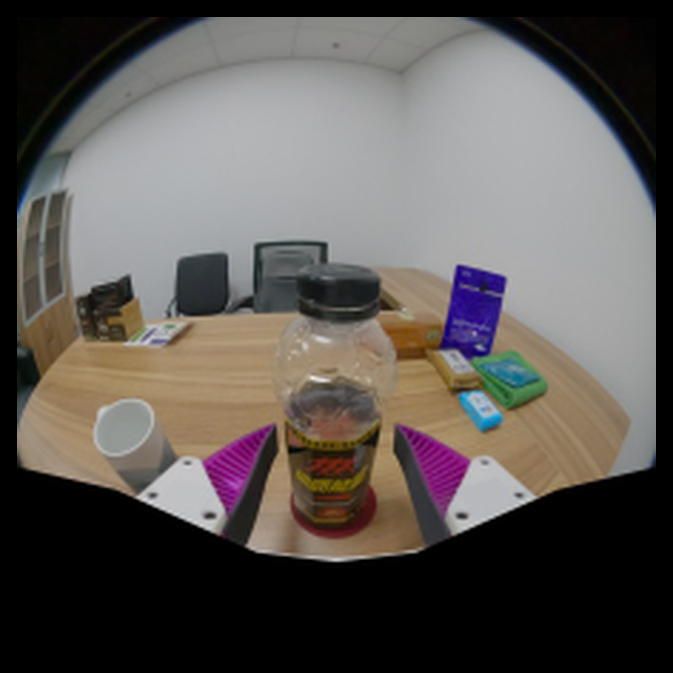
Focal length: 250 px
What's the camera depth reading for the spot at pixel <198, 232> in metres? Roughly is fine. 1.42m.
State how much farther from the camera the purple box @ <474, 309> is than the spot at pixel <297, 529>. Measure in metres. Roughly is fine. 0.30m.
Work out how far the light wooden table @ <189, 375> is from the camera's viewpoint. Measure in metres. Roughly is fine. 0.40m.
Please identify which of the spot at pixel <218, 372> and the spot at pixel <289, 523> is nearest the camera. The spot at pixel <289, 523>.
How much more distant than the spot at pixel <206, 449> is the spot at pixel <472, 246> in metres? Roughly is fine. 0.77m.
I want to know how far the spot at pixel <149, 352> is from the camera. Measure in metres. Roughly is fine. 0.46m.
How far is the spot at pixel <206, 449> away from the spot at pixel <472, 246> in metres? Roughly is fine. 1.27m.
